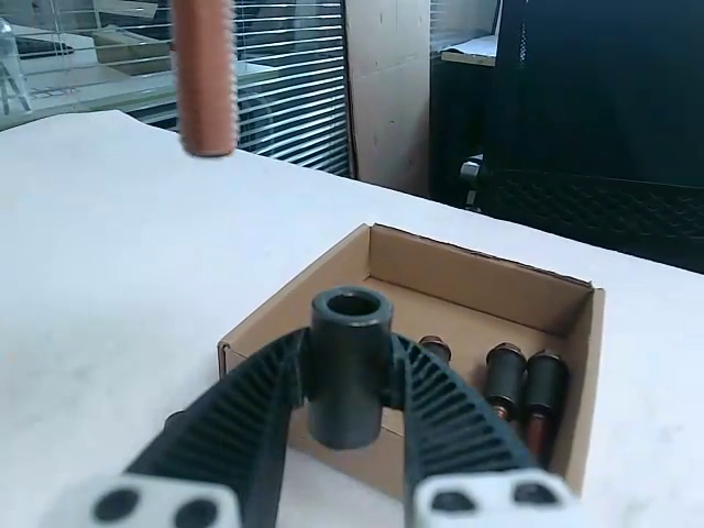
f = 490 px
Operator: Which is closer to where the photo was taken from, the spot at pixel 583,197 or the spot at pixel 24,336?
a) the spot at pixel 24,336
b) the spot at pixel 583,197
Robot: a
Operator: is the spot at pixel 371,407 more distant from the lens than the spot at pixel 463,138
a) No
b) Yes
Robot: a
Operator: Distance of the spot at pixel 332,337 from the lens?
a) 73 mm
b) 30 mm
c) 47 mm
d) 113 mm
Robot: d
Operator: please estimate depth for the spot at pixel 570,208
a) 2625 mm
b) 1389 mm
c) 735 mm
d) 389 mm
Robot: c
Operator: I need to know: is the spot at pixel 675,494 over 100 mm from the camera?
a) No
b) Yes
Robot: b
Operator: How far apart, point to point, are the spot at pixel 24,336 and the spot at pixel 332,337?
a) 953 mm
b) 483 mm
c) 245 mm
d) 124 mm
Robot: c
